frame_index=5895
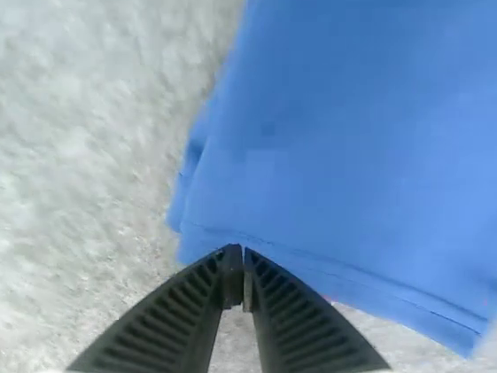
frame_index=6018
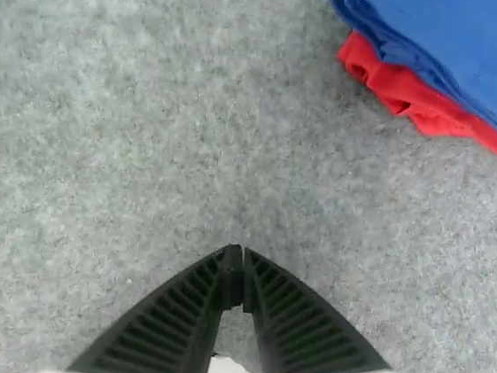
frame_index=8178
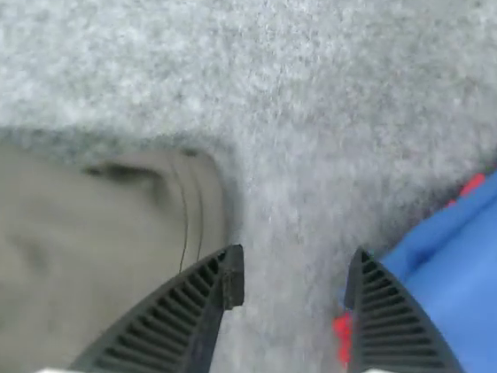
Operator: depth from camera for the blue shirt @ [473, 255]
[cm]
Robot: 16.7 centimetres from the camera.
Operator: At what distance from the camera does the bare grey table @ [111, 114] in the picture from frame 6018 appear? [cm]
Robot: Roughly 21.8 centimetres from the viewpoint.
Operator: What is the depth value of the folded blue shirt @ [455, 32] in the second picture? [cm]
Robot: Depth: 18.3 centimetres.
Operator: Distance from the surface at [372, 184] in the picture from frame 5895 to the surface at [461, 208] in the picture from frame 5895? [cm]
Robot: Close to 3.9 centimetres.
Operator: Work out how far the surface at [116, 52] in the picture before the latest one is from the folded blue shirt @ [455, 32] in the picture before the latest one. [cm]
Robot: Approximately 16.9 centimetres.
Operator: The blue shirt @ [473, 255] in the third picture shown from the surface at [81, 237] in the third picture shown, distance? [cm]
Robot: roughly 18.1 centimetres
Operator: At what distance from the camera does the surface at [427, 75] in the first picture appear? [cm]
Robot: Somewhere near 15.7 centimetres.
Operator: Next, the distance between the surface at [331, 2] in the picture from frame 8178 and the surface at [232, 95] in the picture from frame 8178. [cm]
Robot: Close to 6.2 centimetres.
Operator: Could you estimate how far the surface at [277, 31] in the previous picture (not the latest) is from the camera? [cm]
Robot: Approximately 21.7 centimetres.
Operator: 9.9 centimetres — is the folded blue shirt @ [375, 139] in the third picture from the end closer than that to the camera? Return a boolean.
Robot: false
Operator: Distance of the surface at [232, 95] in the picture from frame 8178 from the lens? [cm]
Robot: It's roughly 19.0 centimetres from the lens.
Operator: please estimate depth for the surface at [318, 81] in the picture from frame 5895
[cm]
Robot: Roughly 16.2 centimetres from the viewpoint.
